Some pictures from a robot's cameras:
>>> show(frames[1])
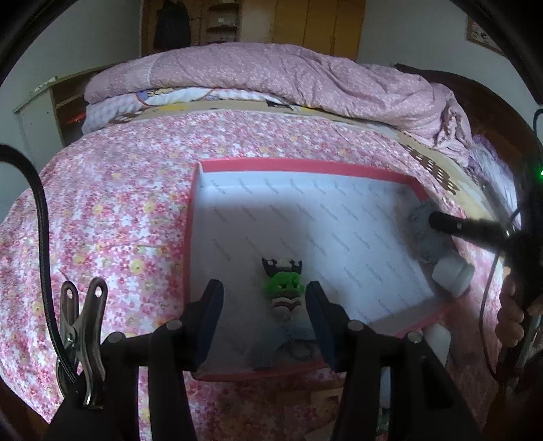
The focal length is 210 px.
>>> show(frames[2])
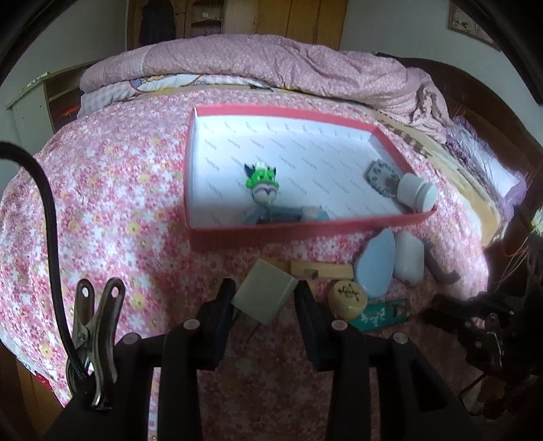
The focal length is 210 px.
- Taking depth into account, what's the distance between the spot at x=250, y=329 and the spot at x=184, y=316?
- The distance of the spot at x=250, y=329 from the spot at x=184, y=316 is about 1.8 inches.
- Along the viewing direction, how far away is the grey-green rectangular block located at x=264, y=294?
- Judging by eye, the grey-green rectangular block located at x=264, y=294 is 4.0 inches from the camera.
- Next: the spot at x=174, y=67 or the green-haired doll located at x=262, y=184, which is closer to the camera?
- From the camera's viewpoint, the closer of the spot at x=174, y=67 and the green-haired doll located at x=262, y=184 is the green-haired doll located at x=262, y=184.
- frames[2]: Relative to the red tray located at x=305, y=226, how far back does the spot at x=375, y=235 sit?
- How much farther the spot at x=375, y=235 is than the red tray located at x=305, y=226 from the camera: 1.6 inches.
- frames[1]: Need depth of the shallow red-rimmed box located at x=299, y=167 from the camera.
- The photo places the shallow red-rimmed box located at x=299, y=167 at a depth of 7.9 inches.
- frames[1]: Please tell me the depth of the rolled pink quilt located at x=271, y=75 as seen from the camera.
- The rolled pink quilt located at x=271, y=75 is at a depth of 20.4 inches.
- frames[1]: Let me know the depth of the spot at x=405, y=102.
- The range from the camera to the spot at x=405, y=102 is 18.2 inches.
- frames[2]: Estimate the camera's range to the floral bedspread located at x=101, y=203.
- The distance between the camera and the floral bedspread located at x=101, y=203 comes out to 6.3 inches.
